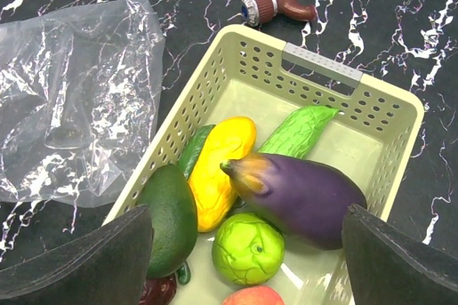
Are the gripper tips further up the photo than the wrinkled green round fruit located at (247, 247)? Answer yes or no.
Yes.
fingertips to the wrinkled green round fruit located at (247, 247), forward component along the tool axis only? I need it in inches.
About 2.9 in.
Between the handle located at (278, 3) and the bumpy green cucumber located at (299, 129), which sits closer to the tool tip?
The bumpy green cucumber.
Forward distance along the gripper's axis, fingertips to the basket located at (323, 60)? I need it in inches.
About 9.0 in.
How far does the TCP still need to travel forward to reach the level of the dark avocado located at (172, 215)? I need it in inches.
About 3.4 in.
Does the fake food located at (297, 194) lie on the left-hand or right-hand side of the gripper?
Right.
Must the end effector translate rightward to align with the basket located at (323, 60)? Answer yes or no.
Yes.
